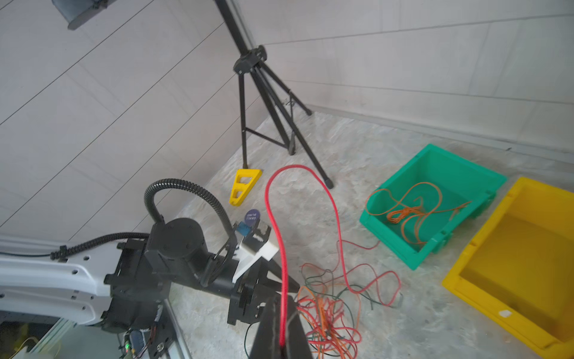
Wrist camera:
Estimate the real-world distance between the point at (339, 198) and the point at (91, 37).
734 mm.
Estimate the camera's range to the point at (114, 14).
521 mm.
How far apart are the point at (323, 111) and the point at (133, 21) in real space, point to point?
595 mm.
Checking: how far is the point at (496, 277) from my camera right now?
308 mm.
